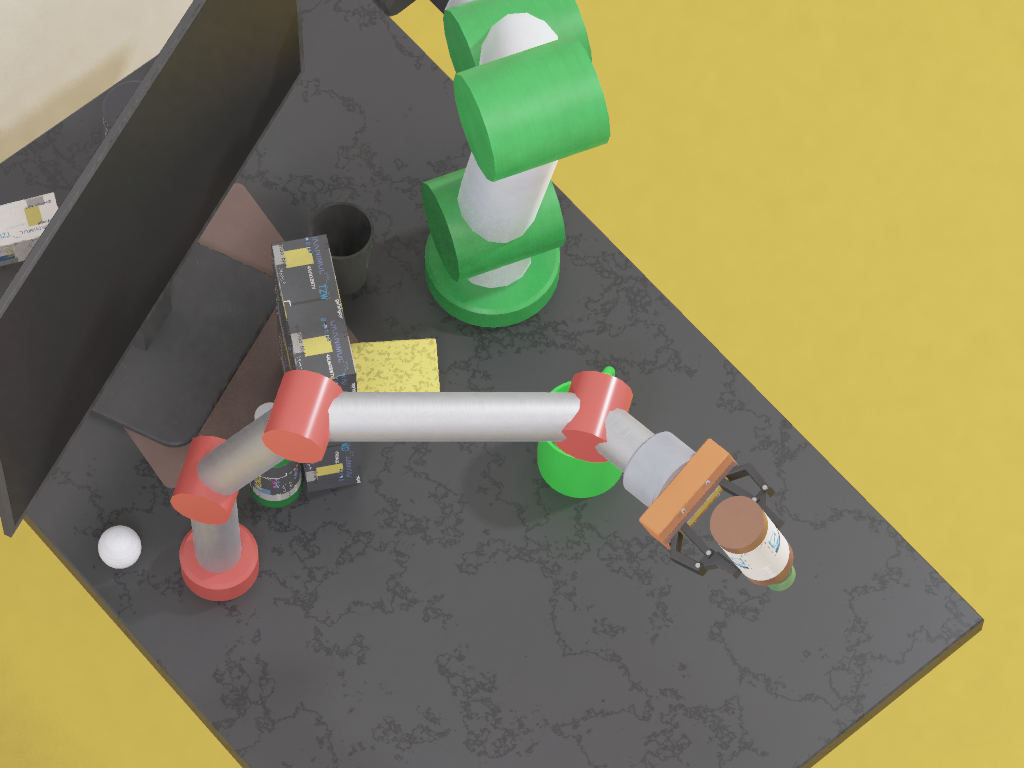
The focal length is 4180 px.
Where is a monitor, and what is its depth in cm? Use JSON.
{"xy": [139, 258], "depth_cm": 407.5}
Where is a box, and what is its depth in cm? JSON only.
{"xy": [315, 341], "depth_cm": 401.0}
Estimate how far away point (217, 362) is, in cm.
425.4
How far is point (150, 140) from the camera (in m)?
3.953
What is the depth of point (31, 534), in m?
5.185
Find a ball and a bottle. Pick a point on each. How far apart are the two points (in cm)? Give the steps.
Ball: pixel (119, 547), depth ~ 412.2 cm
Bottle: pixel (753, 542), depth ~ 371.3 cm
Gap in the image plane ~ 60.1 cm
Depth gap = 412.2 - 371.3 = 40.9 cm
Distance = sqrt(gap in the image plane**2 + depth gap**2) = sqrt(60.1**2 + 40.9**2) = 72.7 cm
